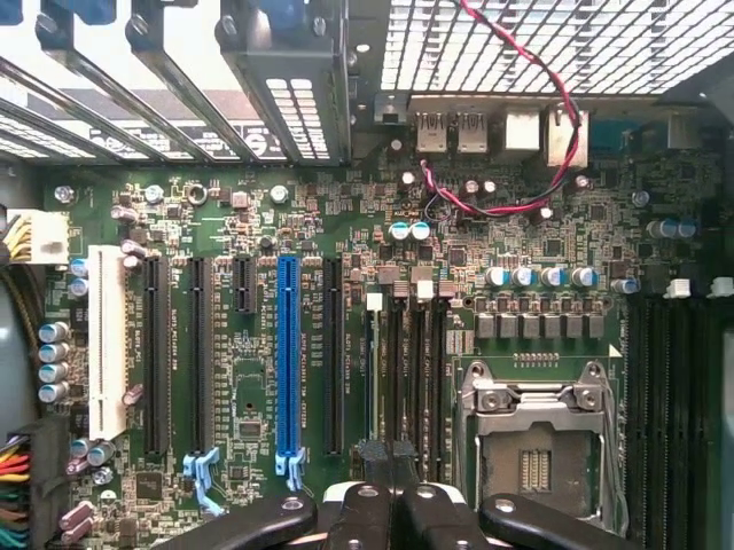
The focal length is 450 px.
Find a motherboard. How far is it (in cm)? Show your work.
Pixel: (281, 320)
Edges: (60, 354), (627, 335)
Size in pixels = √((627 - 60)² + (354 - 335)²) = 567 px
Physical size ≈ 26.7 cm
Depth = focal length × physical size / size in pixels = 450 × 26.7 / 567 = 21.2 cm
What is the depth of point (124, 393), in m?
0.202
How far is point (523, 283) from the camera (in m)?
0.206
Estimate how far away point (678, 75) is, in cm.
15.9
